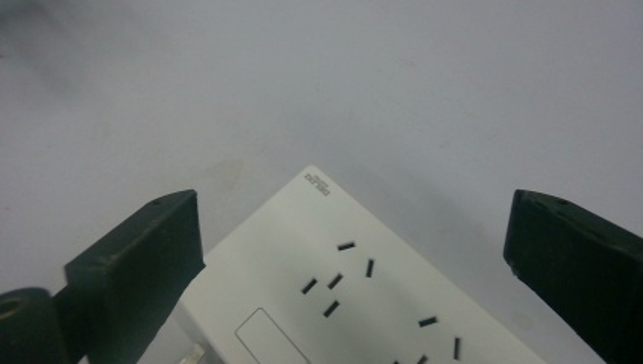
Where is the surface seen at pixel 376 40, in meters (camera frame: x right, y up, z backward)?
(0.041, 0.102, -0.235)

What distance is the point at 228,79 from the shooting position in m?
0.222

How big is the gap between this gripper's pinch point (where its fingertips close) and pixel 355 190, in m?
0.070

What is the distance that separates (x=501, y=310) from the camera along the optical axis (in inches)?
5.99

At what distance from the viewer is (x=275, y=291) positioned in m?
0.134

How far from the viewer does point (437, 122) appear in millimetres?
201

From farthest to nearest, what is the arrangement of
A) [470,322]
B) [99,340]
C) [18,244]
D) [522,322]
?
[18,244] → [522,322] → [470,322] → [99,340]

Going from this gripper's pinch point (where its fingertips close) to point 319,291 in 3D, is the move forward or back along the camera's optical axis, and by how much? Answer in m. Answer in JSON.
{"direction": "forward", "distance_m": 0.021}

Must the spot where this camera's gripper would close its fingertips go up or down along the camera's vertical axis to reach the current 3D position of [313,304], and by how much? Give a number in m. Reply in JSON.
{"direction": "down", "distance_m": 0.040}

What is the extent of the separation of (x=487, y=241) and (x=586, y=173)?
74 mm

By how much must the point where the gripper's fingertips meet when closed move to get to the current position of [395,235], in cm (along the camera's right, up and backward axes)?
(2.4, -1.5, -3.1)

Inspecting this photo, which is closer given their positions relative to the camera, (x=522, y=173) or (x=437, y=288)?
(x=437, y=288)

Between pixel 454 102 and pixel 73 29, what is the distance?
11.28 inches

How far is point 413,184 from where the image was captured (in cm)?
18.2

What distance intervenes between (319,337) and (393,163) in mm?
104

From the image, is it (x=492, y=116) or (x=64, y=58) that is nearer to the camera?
(x=492, y=116)

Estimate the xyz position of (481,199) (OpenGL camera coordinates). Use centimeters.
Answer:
(8.7, -0.9, -17.7)

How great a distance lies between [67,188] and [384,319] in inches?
7.31

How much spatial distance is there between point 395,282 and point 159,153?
0.152 m

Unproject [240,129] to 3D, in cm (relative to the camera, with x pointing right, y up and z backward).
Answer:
(-4.9, 3.3, -20.2)

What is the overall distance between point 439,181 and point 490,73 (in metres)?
0.093

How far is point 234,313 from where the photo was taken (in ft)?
0.430

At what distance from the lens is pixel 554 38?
0.755 feet

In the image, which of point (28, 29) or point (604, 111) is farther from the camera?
point (28, 29)

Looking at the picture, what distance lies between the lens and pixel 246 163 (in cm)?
19.1

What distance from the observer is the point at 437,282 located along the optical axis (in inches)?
5.29

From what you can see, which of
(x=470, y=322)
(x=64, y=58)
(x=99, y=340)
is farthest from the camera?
(x=64, y=58)
